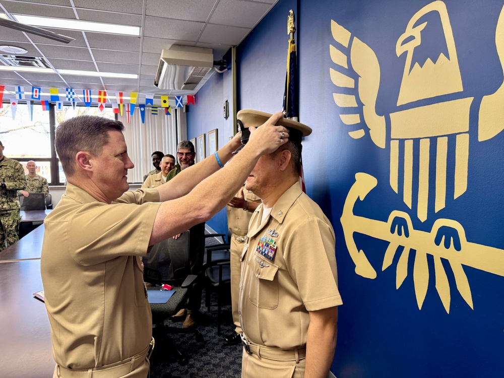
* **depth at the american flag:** 255 centimeters
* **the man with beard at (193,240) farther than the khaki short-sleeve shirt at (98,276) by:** 189 centimeters
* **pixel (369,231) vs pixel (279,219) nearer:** pixel (279,219)
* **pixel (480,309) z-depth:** 144 centimeters
